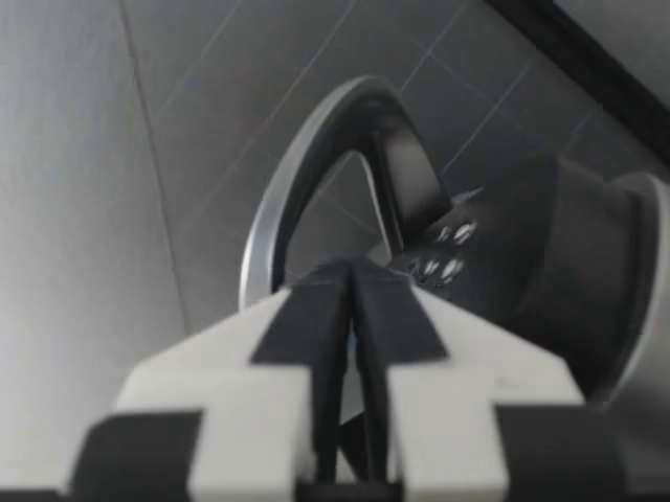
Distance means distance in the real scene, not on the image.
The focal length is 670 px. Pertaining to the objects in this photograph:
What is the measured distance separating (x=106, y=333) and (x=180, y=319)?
0.093m

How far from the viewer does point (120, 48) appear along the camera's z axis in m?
0.719

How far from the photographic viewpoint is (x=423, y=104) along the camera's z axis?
2.322 feet

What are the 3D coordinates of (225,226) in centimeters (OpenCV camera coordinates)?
(-15.0, -2.4, 77.1)

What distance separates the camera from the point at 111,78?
2.389 feet

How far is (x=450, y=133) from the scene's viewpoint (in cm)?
71.5

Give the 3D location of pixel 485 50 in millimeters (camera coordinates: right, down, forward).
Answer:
(135, -205, 694)

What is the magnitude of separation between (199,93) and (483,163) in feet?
1.043

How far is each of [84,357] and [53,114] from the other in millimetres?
292

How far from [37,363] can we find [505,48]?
659 millimetres

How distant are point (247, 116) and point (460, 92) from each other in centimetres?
23.2

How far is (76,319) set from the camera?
80.1cm

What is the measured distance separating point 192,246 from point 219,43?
23.1 centimetres

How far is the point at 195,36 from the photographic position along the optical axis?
2.341 ft

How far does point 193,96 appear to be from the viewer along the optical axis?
0.730 metres

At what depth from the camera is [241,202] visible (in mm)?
763

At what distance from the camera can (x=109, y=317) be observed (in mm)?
800

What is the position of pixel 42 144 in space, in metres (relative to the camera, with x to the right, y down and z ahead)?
(-0.351, -0.116, 0.748)
